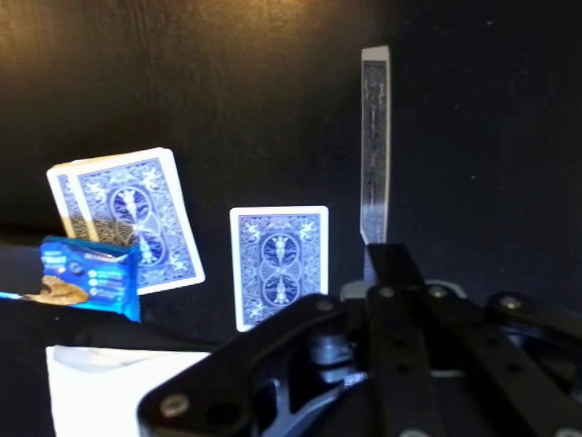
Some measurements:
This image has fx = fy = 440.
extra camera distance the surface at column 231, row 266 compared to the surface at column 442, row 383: 22 centimetres
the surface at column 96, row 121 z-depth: 29 centimetres
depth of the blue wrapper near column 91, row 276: 29 centimetres
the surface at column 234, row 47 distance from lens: 27 centimetres
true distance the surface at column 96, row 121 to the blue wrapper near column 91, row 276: 10 centimetres
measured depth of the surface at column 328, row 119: 28 centimetres
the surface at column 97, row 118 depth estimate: 29 centimetres
